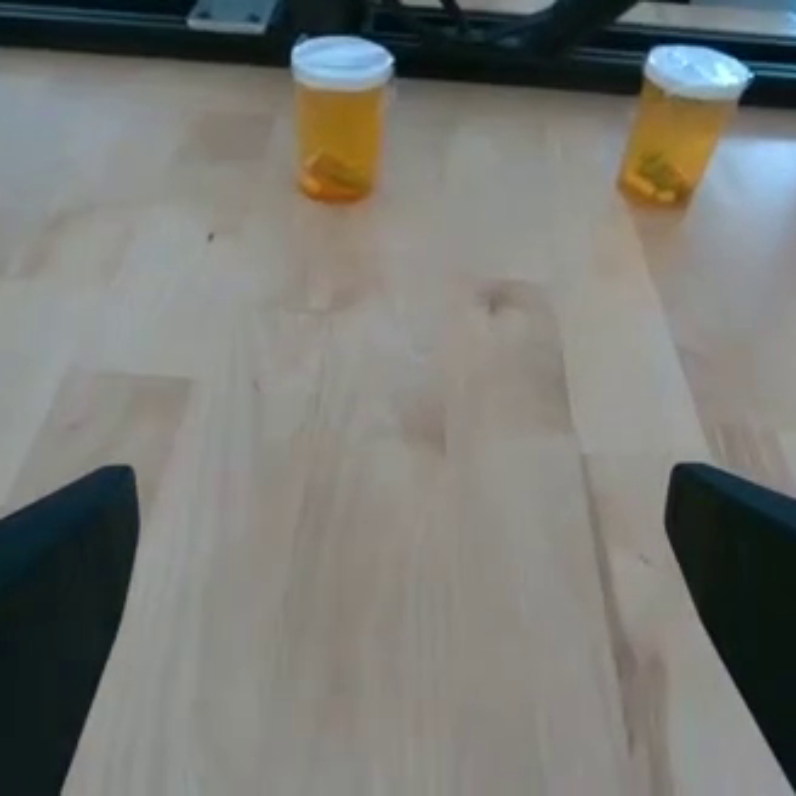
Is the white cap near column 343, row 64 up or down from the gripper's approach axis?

up

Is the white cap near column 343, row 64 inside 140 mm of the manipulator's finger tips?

no

